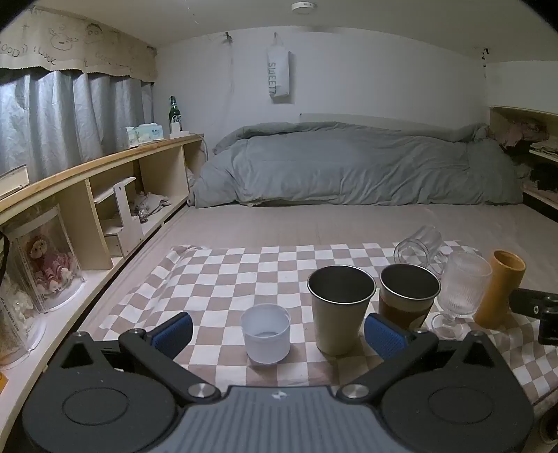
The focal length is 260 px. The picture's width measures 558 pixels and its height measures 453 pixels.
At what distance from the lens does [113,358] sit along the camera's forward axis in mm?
81

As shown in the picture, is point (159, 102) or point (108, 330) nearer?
point (108, 330)

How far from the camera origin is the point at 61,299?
459 mm

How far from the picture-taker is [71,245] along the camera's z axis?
54.6 cm

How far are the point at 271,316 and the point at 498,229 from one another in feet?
3.57

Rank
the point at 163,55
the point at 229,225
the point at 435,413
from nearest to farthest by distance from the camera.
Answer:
the point at 435,413, the point at 229,225, the point at 163,55

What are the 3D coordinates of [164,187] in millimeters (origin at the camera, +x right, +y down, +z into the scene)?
(-560, -326, 1171)

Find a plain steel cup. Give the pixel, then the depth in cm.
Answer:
[340, 306], 28.7 cm

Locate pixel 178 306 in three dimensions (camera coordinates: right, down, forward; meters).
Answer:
(-0.179, 0.096, 0.439)

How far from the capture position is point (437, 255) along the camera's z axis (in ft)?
1.78

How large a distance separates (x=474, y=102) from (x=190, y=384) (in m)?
2.09

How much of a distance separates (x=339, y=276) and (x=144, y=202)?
2.886 feet

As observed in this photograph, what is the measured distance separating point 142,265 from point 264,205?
628 millimetres

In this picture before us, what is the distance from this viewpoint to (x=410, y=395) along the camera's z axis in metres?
0.05

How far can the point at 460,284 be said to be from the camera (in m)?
0.29

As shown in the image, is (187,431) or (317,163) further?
(317,163)

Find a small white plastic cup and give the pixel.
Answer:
(266, 333)

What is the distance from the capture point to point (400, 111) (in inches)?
50.77

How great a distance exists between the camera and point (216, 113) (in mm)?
1328
